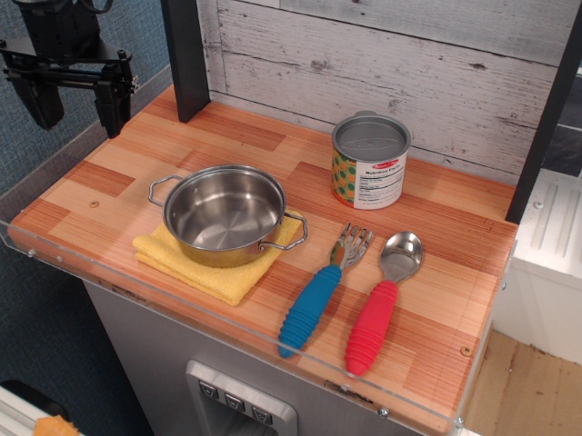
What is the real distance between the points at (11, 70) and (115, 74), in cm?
7.7
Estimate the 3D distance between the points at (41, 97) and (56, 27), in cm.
7.2
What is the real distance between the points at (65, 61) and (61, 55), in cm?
0.4
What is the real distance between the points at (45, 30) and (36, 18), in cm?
0.9
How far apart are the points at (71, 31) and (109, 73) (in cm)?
3.6
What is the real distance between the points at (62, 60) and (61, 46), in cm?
1.0
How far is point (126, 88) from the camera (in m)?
0.399
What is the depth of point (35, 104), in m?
0.413
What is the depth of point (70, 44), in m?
0.376
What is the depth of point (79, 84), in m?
0.404
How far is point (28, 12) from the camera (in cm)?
36.1
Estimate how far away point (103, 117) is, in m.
0.411
